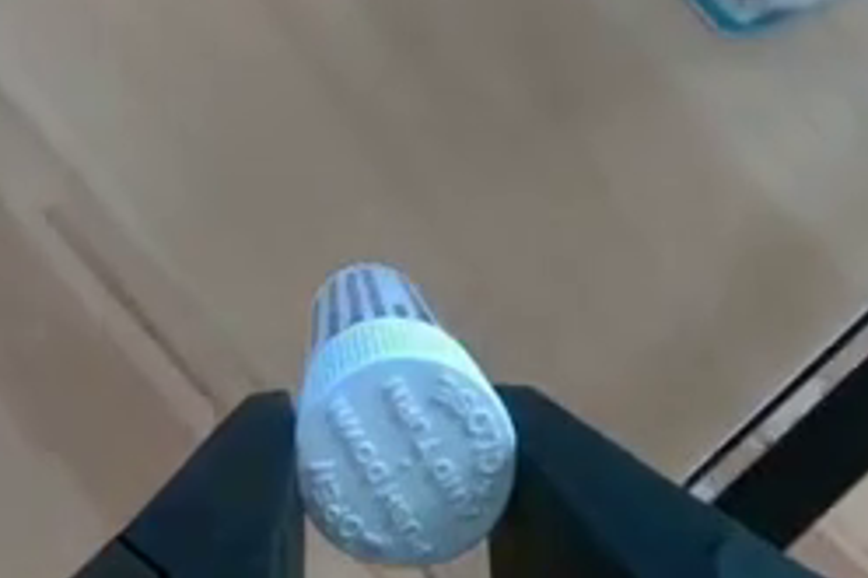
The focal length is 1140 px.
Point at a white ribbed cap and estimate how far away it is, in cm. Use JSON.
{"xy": [404, 446], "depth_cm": 9.4}
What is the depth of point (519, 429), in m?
0.096
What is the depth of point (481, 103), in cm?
18.1
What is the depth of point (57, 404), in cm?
32.5
